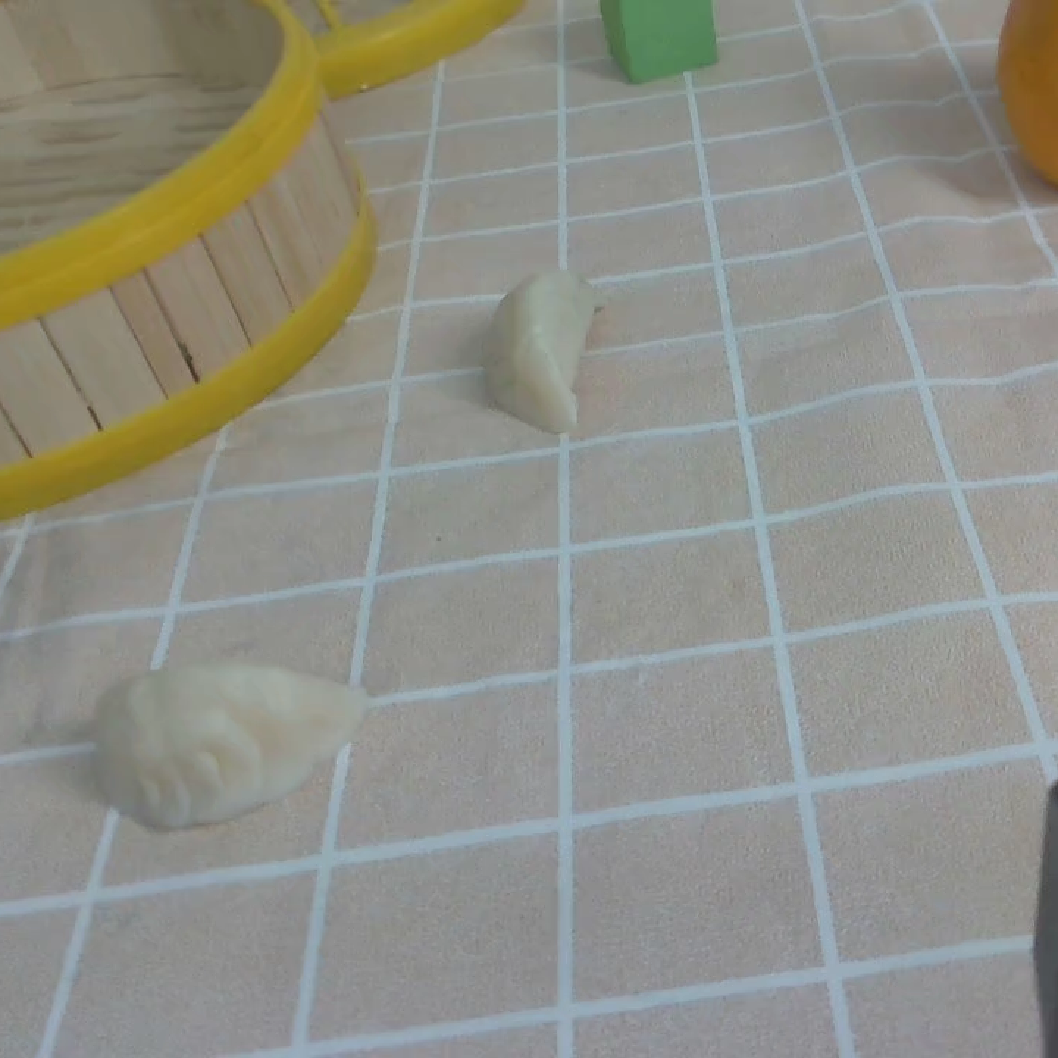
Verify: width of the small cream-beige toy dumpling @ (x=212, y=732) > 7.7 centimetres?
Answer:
No.
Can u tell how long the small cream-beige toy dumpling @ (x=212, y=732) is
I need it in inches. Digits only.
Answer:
2.1
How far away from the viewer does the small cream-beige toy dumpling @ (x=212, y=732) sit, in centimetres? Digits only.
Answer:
27.0
